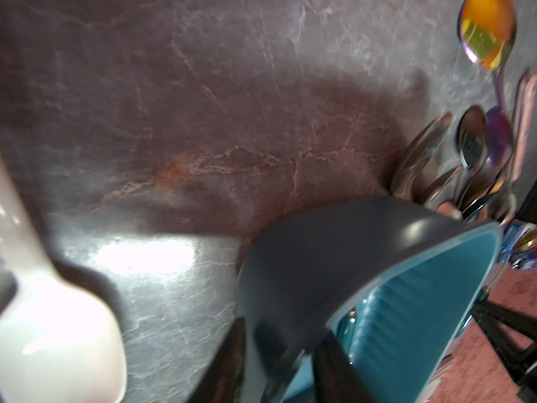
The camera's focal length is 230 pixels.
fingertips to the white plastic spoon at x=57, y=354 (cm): 9
